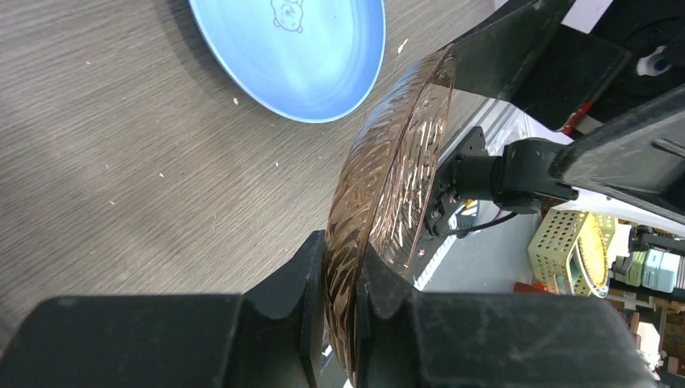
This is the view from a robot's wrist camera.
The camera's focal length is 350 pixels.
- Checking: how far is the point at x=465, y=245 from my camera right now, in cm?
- Looks like 56.1 centimeters.
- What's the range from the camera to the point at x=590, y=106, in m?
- I'd estimate 0.186 meters.
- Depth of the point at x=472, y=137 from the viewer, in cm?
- That's 53.3 centimeters.
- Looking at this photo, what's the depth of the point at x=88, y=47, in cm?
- About 20.7 centimeters from the camera.
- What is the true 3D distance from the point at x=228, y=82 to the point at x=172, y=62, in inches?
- Close to 1.6 inches.
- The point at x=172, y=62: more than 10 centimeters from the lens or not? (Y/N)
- Y.
